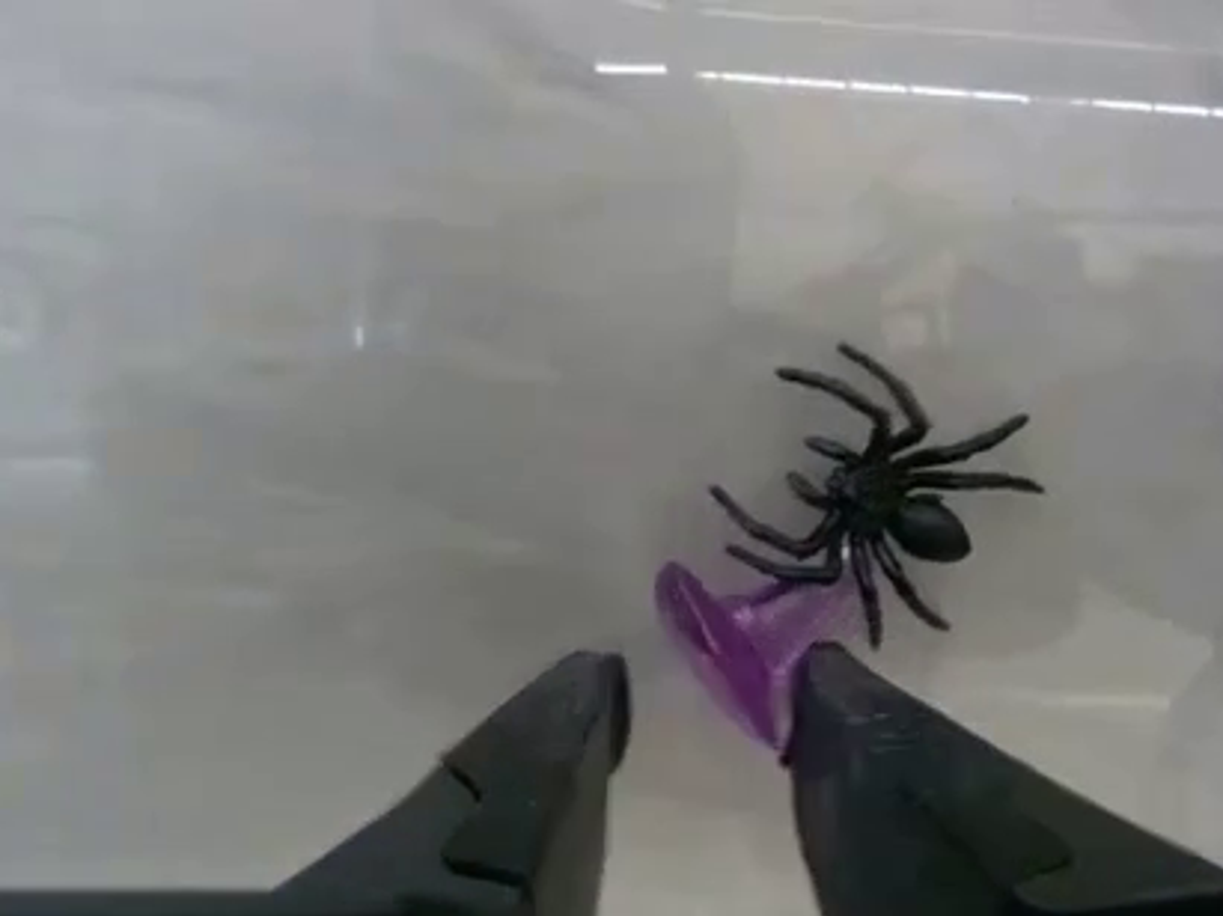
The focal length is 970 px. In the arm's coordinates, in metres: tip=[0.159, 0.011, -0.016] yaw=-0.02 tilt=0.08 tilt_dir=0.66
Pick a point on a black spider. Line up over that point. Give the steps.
Black spider: at (876, 498)
Where the gripper would land: (721, 695)
Error right in the image: about 0.013 m
Error up in the image: about 0.025 m
Image right, in the arm's axes = (cos(yaw), sin(yaw)) = (cos(-0.02), sin(-0.02)) = (1.000, -0.020)
Image up, in the arm's axes = (-sin(yaw), cos(yaw)) = (0.020, 1.000)
Move = error right * image right + error up * image up = 0.013 * (1.000, -0.020) + 0.025 * (0.020, 1.000) = (0.013, 0.025) m
New position = tip + move = (0.159, 0.011) + (0.013, 0.025) = (0.172, 0.036) m
Distance to move = sqrt(0.013^2 + 0.025^2) = 0.028 m
Lined up before the move (within 0.02 m)? 0.028 >= 0.02, so no
